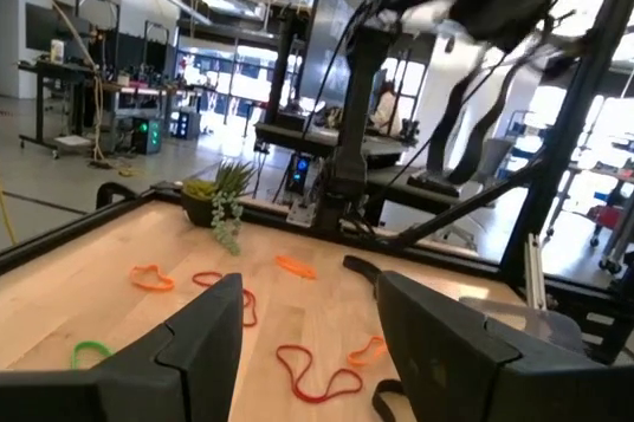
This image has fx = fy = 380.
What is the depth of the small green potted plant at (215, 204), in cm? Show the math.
True size ~ 10.9 cm
Opposite edges: (181, 198), (241, 209)
Size in the image = sqrt((241 - 181)**2 + (209 - 198)**2) = 61 px
Distance from the camera = focal length * true size / size in the image = 380 * 10.9 / 61 = 67.9 cm
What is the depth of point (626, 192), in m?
4.049
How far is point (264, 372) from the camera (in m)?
0.366
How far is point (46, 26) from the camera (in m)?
3.881
